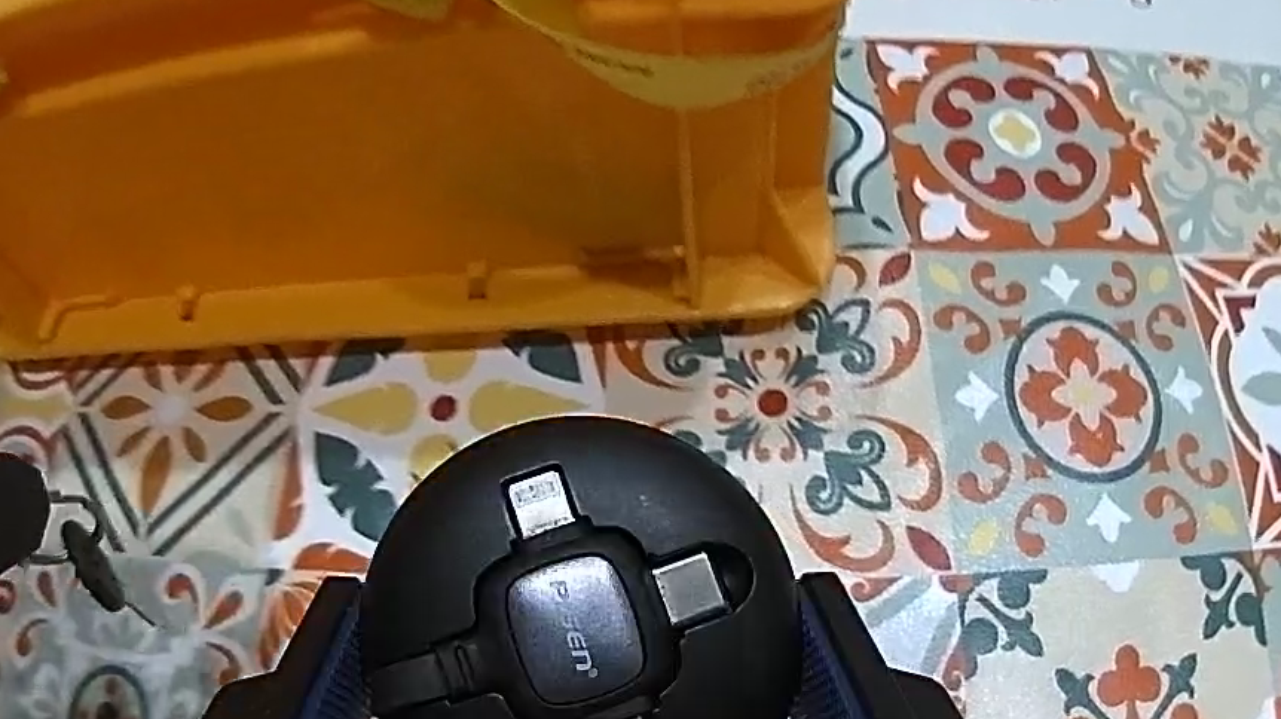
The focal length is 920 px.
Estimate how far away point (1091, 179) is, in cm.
27.1
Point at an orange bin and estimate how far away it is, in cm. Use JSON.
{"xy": [213, 149], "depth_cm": 20.5}
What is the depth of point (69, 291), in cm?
27.3
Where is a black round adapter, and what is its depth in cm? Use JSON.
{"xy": [577, 612], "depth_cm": 9.9}
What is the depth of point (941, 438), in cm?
23.4
